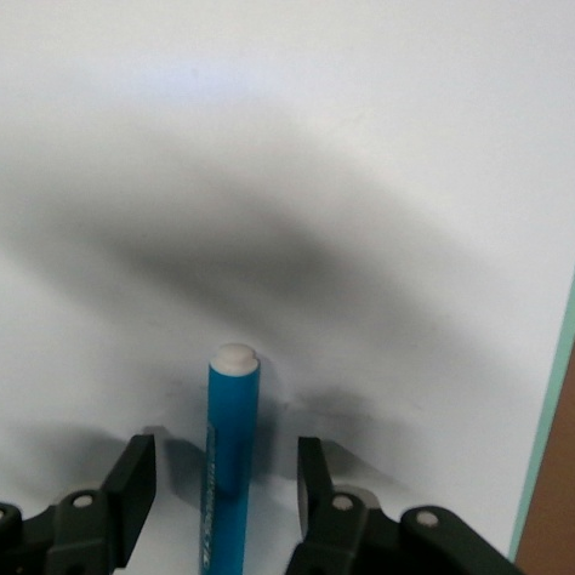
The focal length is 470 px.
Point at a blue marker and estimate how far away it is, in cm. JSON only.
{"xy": [234, 369], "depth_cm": 15.0}
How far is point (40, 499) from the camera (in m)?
0.172
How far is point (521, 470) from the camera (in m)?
0.168
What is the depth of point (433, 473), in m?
0.168
